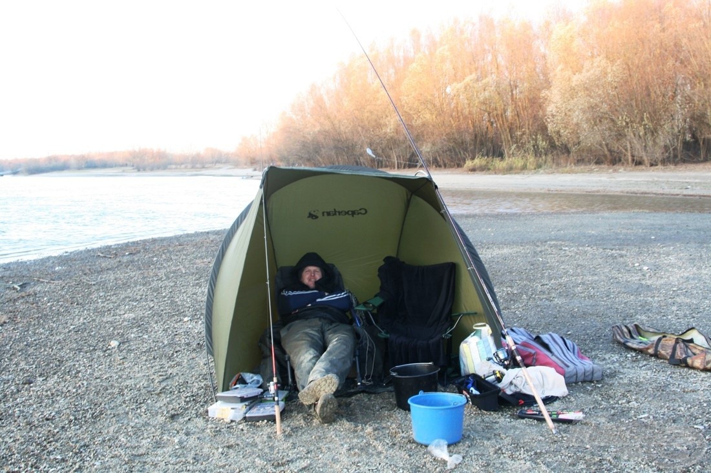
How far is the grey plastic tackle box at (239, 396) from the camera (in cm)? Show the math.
Edges: (215, 397), (263, 392)
Real span ≈ 29.7 cm
Apparent span = √((263 − 215)² + (397 − 392)²) = 48 px
Focal length ≈ 650 px
Depth = focal length × real span ÷ apparent span = 650 × 29.7 ÷ 48 = 402.2 cm
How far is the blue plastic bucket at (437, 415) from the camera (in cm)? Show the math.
Edges: (407, 402), (467, 402)
Real span ≈ 30.9 cm
Apparent span = 467 − 407 = 60 px
Depth = focal length × real span ÷ apparent span = 650 × 30.9 ÷ 60 = 334.8 cm
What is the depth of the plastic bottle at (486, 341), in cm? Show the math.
Edges: (478, 323), (493, 357)
Real span ≈ 26.0 cm
Apparent span = √((493 − 478)² + (357 − 323)²) = 37 px
Depth = focal length × real span ÷ apparent span = 650 × 26.0 ÷ 37 = 456.8 cm
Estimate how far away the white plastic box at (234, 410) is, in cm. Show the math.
Edges: (207, 409), (250, 409)
Real span ≈ 26.0 cm
Apparent span = 250 − 207 = 43 px
Depth = focal length × real span ÷ apparent span = 650 × 26.0 ÷ 43 = 393.0 cm
